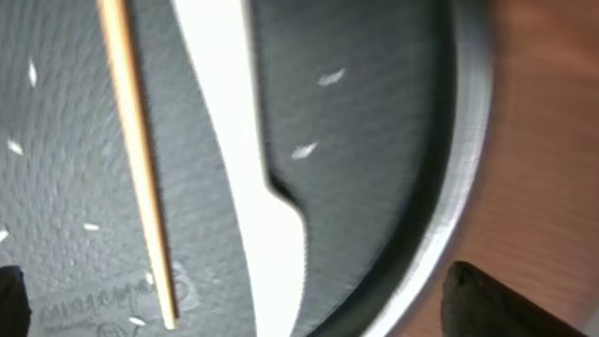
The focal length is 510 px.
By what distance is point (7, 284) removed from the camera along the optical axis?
0.081 meters

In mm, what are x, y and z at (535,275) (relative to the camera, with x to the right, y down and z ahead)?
(97, 44, 229)

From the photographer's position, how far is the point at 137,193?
0.207m

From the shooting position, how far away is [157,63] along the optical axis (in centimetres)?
18.3

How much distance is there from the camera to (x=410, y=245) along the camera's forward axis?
20.6 cm

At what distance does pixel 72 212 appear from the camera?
0.693ft

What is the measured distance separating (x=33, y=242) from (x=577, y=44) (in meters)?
0.231

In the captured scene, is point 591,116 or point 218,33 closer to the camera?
point 218,33

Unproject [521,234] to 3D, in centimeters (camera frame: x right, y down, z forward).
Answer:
(8.8, 2.6, 22.1)

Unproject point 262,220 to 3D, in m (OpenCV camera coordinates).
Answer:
(-0.016, 0.021, 0.213)

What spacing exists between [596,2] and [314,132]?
10.6 cm

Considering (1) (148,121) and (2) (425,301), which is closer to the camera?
(1) (148,121)

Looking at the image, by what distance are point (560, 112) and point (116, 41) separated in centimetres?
16.6

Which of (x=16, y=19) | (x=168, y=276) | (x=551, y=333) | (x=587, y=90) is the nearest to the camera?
(x=551, y=333)

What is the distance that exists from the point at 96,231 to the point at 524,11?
188 mm

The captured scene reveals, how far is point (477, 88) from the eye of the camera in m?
0.180

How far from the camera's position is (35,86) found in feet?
0.612

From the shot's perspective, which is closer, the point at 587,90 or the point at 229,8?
the point at 229,8

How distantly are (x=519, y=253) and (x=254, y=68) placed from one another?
0.134 meters

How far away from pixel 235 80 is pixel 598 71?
0.129 metres

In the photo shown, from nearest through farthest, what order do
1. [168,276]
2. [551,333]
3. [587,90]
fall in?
1. [551,333]
2. [587,90]
3. [168,276]

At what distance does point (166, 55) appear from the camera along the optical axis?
0.597 ft

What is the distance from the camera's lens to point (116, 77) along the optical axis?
185 millimetres
